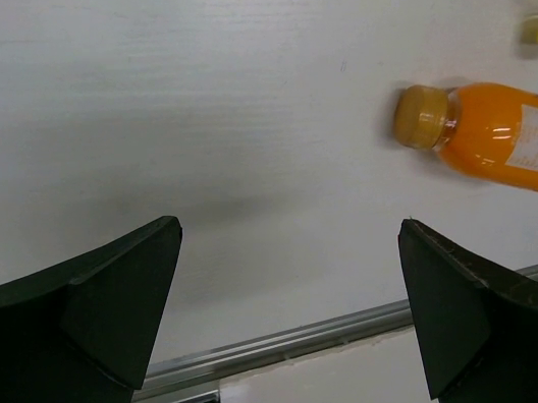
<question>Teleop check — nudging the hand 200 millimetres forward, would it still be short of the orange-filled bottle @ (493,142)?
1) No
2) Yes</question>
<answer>1)</answer>
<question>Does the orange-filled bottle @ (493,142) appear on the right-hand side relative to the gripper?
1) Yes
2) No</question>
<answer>1)</answer>
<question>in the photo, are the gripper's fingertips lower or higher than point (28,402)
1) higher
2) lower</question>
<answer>1)</answer>
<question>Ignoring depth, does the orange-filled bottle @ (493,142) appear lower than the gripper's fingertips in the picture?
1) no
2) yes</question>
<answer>1)</answer>
